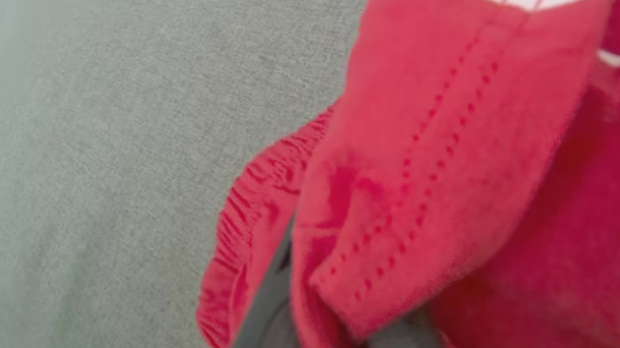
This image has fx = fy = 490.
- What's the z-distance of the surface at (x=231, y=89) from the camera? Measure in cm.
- Somewhere near 23.4 centimetres.
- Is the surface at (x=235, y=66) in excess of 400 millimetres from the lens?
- No.
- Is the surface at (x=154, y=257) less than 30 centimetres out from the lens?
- Yes.
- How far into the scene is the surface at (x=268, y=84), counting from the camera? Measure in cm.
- It's 22.0 centimetres away.
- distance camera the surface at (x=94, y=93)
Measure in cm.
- I'd estimate 31.4 centimetres.
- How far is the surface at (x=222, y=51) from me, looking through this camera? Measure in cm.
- Its depth is about 24.8 centimetres.
